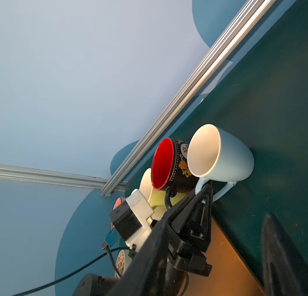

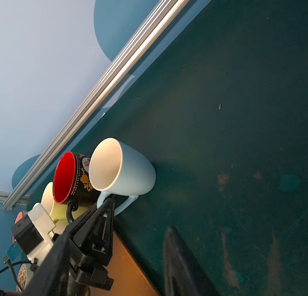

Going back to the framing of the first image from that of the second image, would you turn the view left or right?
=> Left
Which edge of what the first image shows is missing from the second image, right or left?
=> Left
